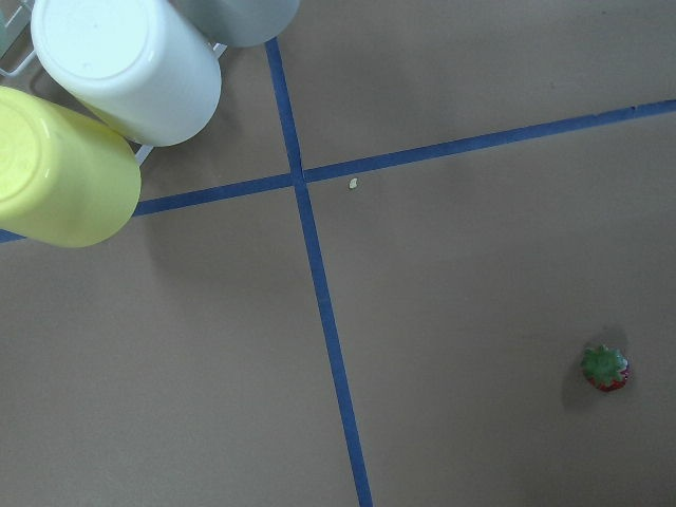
Q1. Judging from the image, how far is the spot at pixel (93,302) from the spot at pixel (290,57)? [millimetres]
A1. Approximately 230 mm.

Q2. Tell me how far into the scene the spot at pixel (385,101) sits, measured from the camera. [millimetres]
A2. Around 369 mm.

Q3. Need depth of the spot at pixel (547,211) from the camera. [millimetres]
A3. Approximately 374 mm.

Q4. How far back from the lens is the spot at pixel (245,259)? [millimetres]
A4. It's about 361 mm away.

Q5. Check whether the distance from the camera to the spot at pixel (93,302) exceeds 880 mm. Yes or no?
A5. no

Q6. In this picture, how far from the camera is the spot at pixel (330,21)? [millimetres]
A6. Looks like 367 mm.

Q7. How far off is the spot at pixel (290,57) from whoever took this picture? [millimetres]
A7. Estimated at 365 mm.

Q8. What distance separates the spot at pixel (279,449) from the camera? [millimetres]
A8. About 361 mm.

